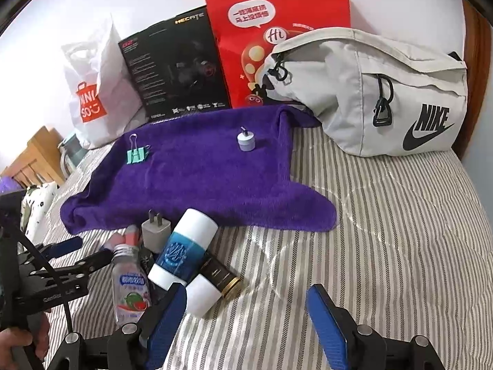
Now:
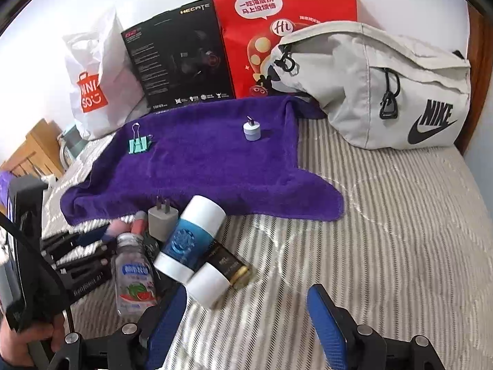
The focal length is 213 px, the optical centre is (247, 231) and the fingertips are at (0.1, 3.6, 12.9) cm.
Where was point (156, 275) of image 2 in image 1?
[151, 286]
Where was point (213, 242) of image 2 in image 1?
[205, 254]
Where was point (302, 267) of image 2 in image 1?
[293, 278]
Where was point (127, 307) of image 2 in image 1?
[124, 317]
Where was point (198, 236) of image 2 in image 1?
[190, 249]
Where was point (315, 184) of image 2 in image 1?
[307, 196]
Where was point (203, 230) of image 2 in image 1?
[195, 243]
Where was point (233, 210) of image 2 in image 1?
[226, 222]
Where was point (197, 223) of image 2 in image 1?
[189, 236]
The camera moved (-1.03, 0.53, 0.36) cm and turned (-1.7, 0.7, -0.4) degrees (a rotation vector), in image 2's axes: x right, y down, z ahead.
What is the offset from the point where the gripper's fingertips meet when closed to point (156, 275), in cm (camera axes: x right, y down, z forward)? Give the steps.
In image 1: (151, 286)
Lens distortion: too large to triangulate
Depth ~ 19.3 cm
Right of the camera ~ -9.0 cm
Down from the camera ~ 4.4 cm
From the fingertips = (right, down, depth) - fingertips = (-9.0, 4.4, 19.3) - (0.1, 3.6, 12.9) = (-9.1, 0.8, 6.4) cm
Would closing now pinch that exact spot? no
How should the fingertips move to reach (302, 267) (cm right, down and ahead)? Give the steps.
In image 1: (293, 278)
Lens distortion: small
Corrected for the turn = (293, 278) rotated by (1.7, -0.7, 0.4) degrees = (290, 272)
Disparity in x = 290 - 302 = -12 px
Pixels from centre = 290 - 247 = 43 px
Depth = (focal length * move right - pixels from centre * move ahead) / disparity = (213 * (-1.03) - 43 * 0.36) / (-12) = (-219.39 - 15.48) / (-12) = -234.87 / (-12) = 19.6 cm
Right of the camera ~ 5.2 cm
Down from the camera ~ 3.4 cm
From the fingertips = (right, down, depth) - fingertips = (5.2, 3.4, 19.6) - (0.1, 3.6, 12.9) = (5.1, -0.2, 6.7) cm
Would closing now pinch that exact spot? no
